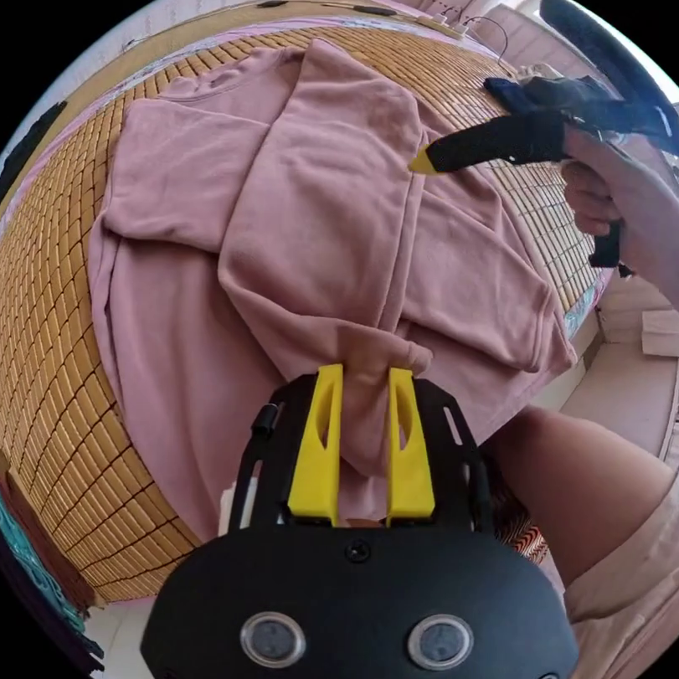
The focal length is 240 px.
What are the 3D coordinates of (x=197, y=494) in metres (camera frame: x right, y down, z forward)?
(-0.127, 0.126, 0.154)

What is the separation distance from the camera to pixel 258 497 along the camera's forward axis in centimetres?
5.9

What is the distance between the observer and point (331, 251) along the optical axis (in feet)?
0.596

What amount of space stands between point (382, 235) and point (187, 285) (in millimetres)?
158

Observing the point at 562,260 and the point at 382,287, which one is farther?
the point at 562,260

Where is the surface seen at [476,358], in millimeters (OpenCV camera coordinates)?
(127, 16, 195)

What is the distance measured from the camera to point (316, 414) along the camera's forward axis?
3.47 inches

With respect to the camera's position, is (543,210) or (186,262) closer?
(186,262)

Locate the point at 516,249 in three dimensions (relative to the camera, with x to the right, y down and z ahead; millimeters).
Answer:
(203, -113, 217)

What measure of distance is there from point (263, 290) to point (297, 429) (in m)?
0.121

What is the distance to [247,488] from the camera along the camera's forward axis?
6.2cm

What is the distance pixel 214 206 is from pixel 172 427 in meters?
0.187

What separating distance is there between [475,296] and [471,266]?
0.030 m

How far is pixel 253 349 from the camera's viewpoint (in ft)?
0.573

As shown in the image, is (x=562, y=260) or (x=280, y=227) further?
(x=562, y=260)

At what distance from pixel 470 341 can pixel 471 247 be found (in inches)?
3.74

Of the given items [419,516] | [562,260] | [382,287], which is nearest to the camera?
[419,516]

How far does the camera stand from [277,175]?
0.178 m

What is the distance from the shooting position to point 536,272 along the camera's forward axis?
0.716 ft

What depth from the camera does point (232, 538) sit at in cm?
4.4

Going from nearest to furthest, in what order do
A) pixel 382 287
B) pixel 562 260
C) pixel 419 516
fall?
1. pixel 419 516
2. pixel 382 287
3. pixel 562 260

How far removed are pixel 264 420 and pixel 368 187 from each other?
195mm

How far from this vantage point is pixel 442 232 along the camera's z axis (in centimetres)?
19.7
